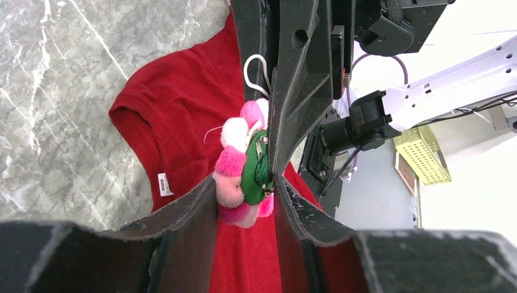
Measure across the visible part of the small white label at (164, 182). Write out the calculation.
Actual span ≈ 2.5 cm
Edge pixels: (163, 173), (167, 195)
Span in pixels = √((167 - 163)² + (195 - 173)²) = 22 px
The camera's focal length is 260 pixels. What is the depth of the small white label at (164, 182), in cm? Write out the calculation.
Distance = focal length · actual span / span in pixels = 260 · 2.5 / 22 = 29.5 cm
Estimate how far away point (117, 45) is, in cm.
30.5
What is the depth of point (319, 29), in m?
0.15
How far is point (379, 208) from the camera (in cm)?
64.6
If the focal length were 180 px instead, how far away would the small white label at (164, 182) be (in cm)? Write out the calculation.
Distance = focal length · actual span / span in pixels = 180 · 2.5 / 22 = 20.5 cm
